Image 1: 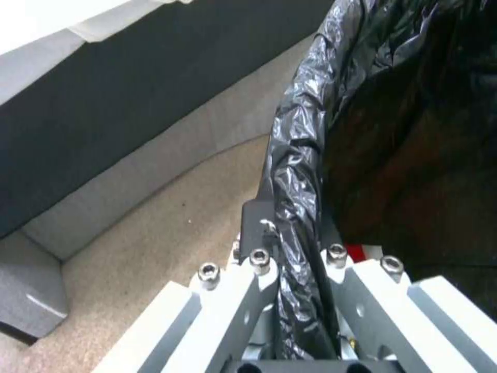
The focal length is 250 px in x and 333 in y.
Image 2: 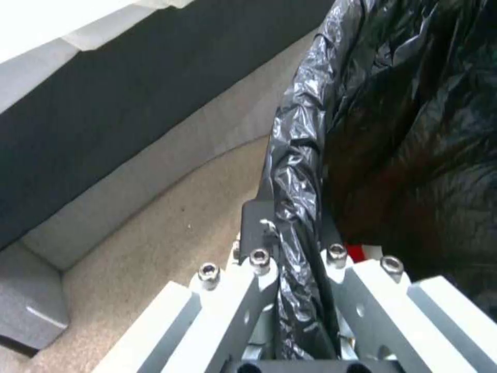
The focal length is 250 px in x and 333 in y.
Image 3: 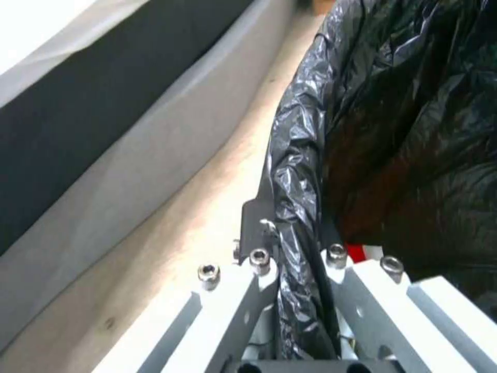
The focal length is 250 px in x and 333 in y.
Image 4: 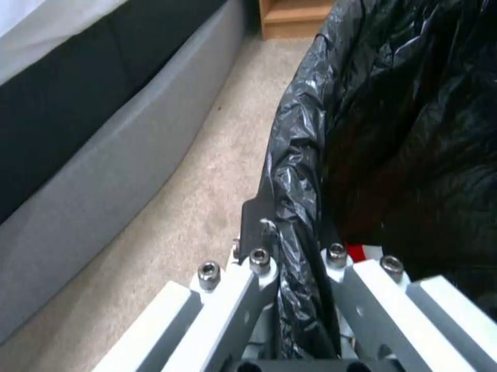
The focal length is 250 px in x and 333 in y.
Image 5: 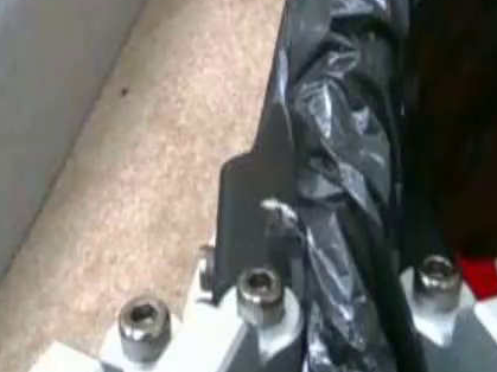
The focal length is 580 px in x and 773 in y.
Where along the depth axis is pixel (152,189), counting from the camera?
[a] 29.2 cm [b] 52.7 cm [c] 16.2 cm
b
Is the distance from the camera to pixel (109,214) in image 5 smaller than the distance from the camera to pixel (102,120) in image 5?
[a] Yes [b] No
a
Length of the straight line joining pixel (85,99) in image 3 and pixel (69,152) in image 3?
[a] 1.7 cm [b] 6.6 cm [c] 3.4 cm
b
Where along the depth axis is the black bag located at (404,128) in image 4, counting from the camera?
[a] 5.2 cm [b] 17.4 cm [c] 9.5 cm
b
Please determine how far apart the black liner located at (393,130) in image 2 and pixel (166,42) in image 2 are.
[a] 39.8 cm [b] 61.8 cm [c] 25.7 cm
c
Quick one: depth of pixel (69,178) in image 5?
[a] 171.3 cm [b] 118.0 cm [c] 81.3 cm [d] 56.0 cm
d
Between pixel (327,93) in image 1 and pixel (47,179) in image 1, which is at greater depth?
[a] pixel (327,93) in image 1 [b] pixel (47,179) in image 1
b
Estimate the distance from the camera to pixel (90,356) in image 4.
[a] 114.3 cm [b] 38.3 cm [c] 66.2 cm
b
